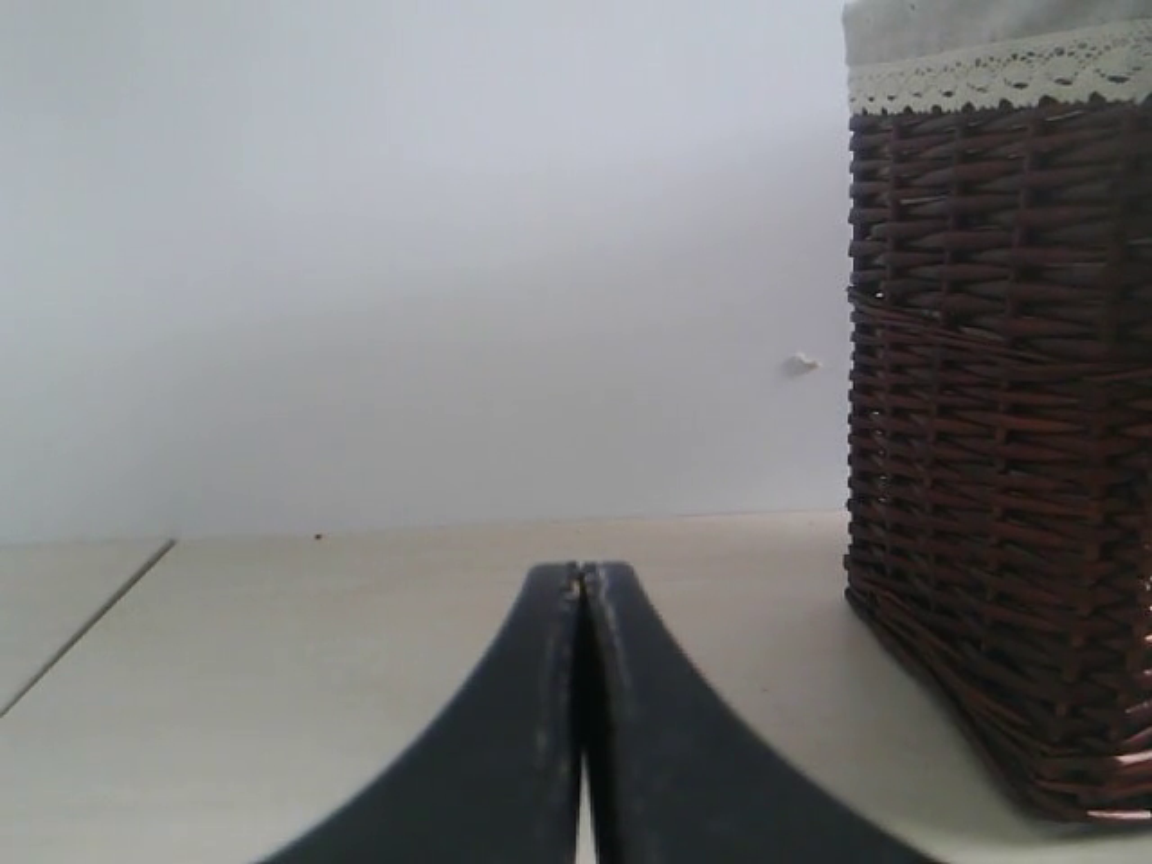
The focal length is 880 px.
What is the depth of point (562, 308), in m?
0.663
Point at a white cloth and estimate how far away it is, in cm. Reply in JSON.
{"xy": [922, 54], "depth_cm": 40.0}
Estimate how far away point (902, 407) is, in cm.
45.6
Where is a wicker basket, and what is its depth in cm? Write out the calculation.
Location: (1001, 292)
Opposite edges: (999, 108), (999, 774)
Size in pixels = 774 - 108 = 666 px
Physical size: about 28.9 cm
Distance from the camera = focal length * physical size / size in pixels = 880 * 28.9 / 666 = 38.2 cm
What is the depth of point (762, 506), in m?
0.707
